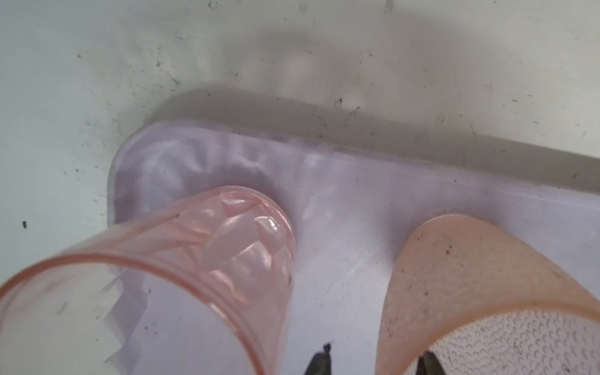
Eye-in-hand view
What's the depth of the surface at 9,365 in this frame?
Approx. 0.111 m
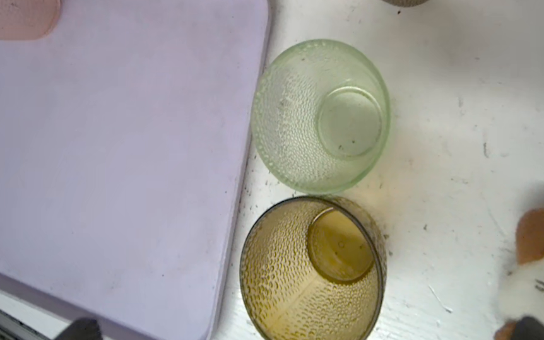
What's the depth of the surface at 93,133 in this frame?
Approx. 0.365 m
